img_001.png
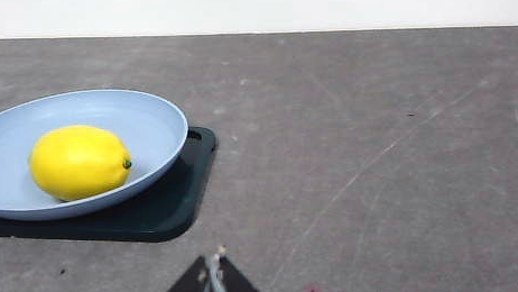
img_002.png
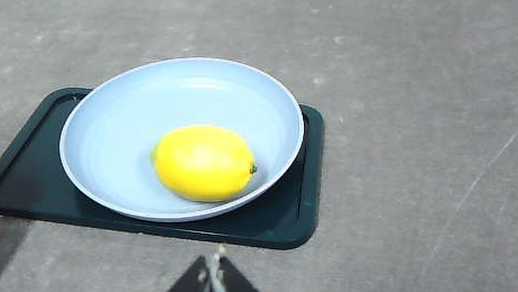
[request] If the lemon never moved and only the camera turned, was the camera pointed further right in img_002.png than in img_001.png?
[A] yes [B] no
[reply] B
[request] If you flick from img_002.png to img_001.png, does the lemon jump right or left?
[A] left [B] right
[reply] A
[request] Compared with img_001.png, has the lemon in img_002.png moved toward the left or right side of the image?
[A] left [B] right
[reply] B
